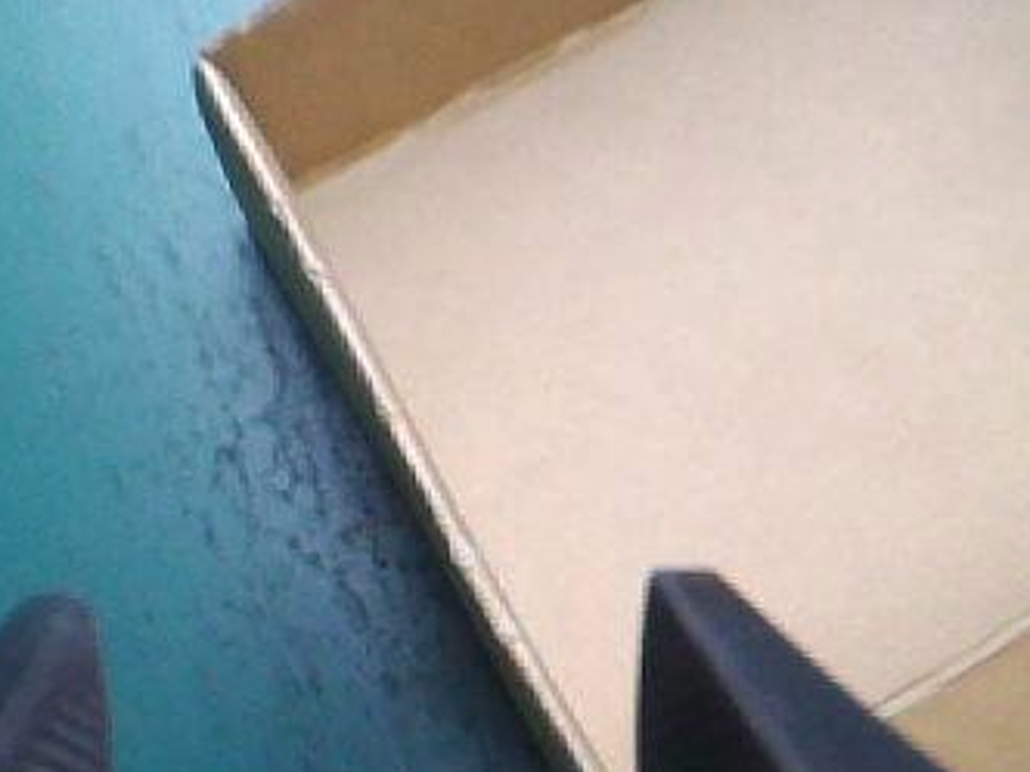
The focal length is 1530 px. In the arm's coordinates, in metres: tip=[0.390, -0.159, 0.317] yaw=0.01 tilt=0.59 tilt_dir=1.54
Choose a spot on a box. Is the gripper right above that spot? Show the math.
Box: pixel (811, 190)
Spot straight below the gripper: (345, 660)
Offset right in the picture ≈ 0.120 m
Offset up in the picture ≈ 0.111 m
Picture right, in the arm's axes = (cos(yaw), sin(yaw)) = (cos(0.01), sin(0.01)) = (1.000, 0.010)
Picture up, in the arm's axes = (-sin(yaw), cos(yaw)) = (-0.010, 1.000)
Move = offset right · picture right + offset up · picture up = 0.120 · (1.000, 0.010) + 0.111 · (-0.010, 1.000) = (0.119, 0.112) m
New position = tip + move = (0.390, -0.159) + (0.119, 0.112) = (0.509, -0.047) m
Distance to move = √(0.119² + 0.112²) = 0.163 m
Lined up (within 0.02 m)? 0.163 ≥ 0.02, so no
